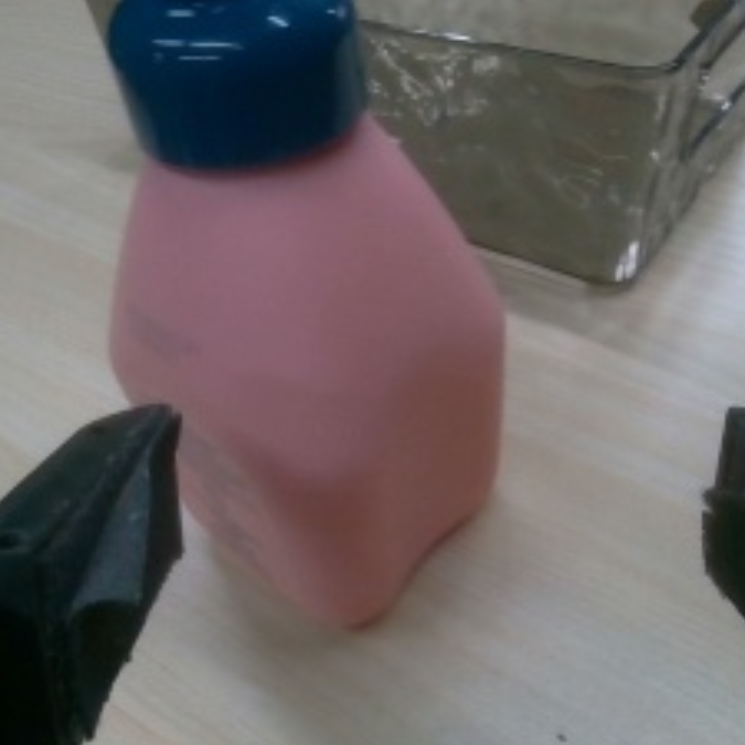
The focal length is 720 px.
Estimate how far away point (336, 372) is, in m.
0.12
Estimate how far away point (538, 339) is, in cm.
23.5
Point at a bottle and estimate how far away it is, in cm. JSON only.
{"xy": [306, 326], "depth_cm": 11.4}
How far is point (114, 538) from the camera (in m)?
0.08
